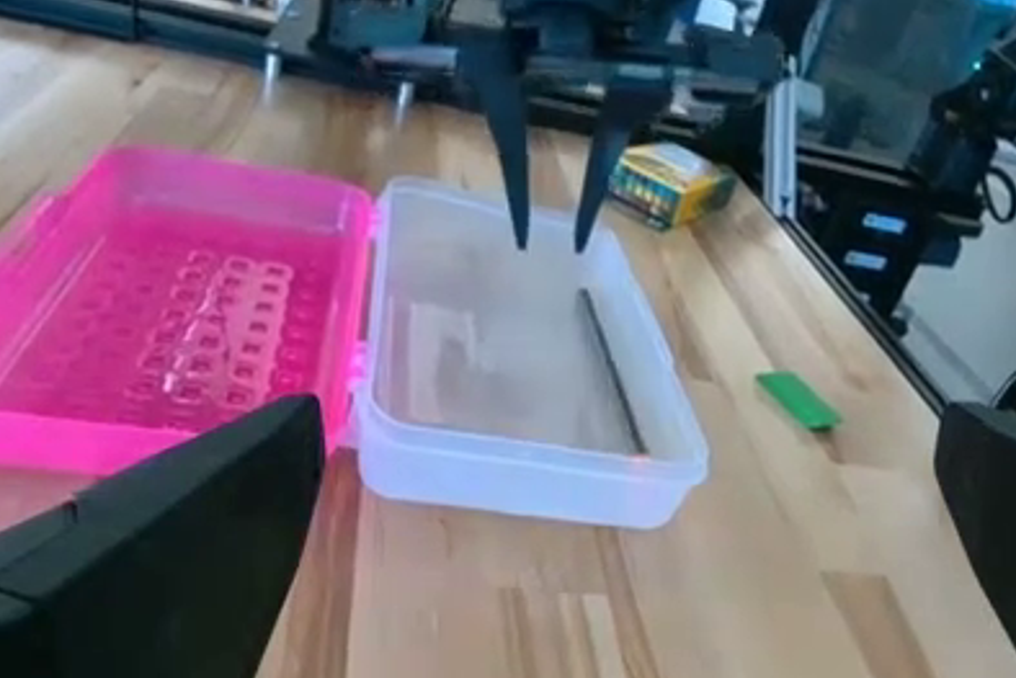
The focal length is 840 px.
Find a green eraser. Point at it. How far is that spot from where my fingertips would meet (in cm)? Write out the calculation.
Where the fingertips would meet: pixel (651, 443), depth ≈ 11.0 cm
Green eraser: pixel (805, 406), depth ≈ 44.1 cm
Forward = object depth - fingertip depth = 44.1 - 11.0 = 33.1 cm
Right of the fingertips ≈ 11.2 cm
Down from the fingertips ≈ 3.8 cm
Total distance = √(forward² + right² + down²) = √(33.1² + 11.2² + 3.8²) = 35.1 cm
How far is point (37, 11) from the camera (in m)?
0.637
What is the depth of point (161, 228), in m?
0.422
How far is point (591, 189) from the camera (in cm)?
40.7
